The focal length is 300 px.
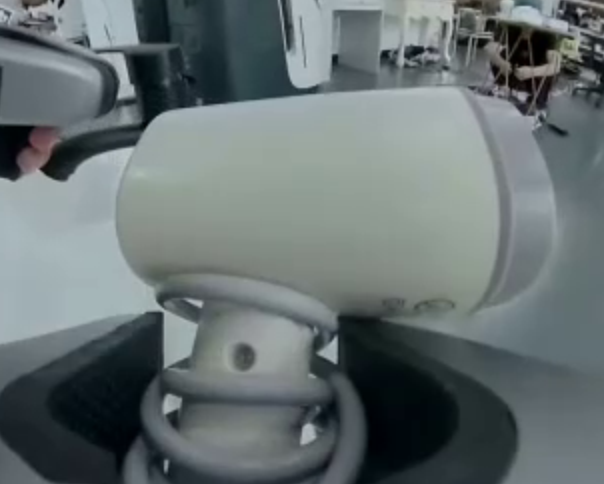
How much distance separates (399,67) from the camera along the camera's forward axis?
2583 mm

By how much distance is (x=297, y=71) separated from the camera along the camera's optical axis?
1.223 meters

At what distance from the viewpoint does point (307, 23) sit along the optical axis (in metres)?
1.142

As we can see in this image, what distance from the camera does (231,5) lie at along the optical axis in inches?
34.51

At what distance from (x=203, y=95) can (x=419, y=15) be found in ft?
8.492

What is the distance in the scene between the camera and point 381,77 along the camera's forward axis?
2.274 m

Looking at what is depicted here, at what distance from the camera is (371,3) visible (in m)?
1.958

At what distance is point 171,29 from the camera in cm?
106.5

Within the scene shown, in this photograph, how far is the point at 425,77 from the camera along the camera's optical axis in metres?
2.356

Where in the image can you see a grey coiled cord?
(233,447)

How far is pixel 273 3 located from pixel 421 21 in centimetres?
246.3

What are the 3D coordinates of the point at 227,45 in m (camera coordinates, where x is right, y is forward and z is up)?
(-0.276, 0.969, 0.751)

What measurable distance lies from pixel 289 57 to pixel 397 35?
2.037 m

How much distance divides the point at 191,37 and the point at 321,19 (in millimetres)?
657

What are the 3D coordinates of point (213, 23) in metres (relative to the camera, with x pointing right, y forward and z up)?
(-0.327, 0.919, 0.830)
